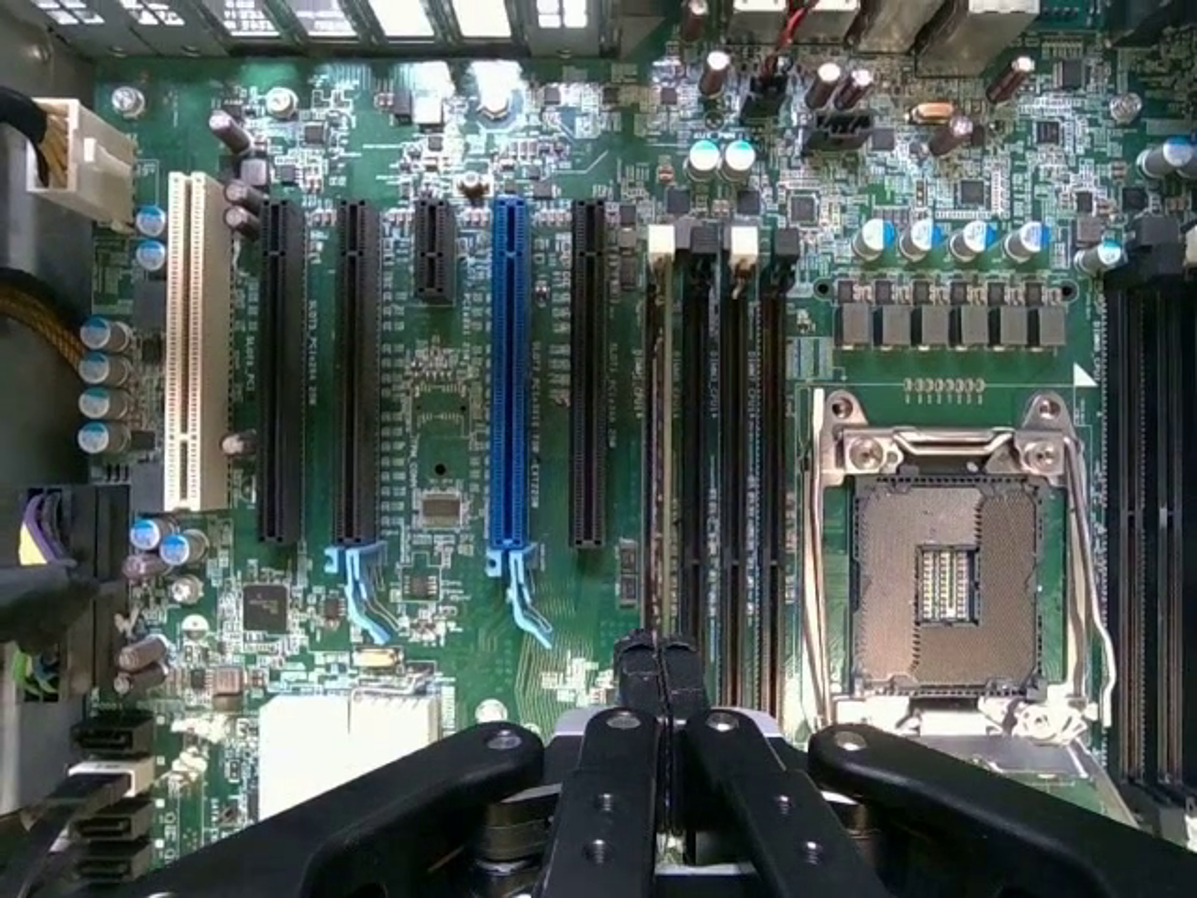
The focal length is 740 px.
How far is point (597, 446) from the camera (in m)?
0.192
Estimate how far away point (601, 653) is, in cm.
19.7
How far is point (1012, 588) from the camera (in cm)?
19.4
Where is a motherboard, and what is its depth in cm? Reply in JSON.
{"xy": [500, 365], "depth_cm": 18.9}
